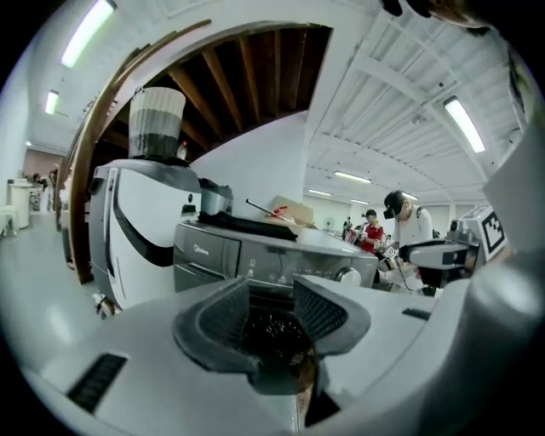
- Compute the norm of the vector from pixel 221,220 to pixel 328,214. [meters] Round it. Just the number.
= 5.07
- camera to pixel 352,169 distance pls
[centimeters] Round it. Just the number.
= 360
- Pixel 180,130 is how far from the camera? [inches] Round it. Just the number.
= 42
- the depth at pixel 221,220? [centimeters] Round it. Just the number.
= 43
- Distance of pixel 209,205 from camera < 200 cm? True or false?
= True
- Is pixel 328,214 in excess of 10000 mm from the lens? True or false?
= False
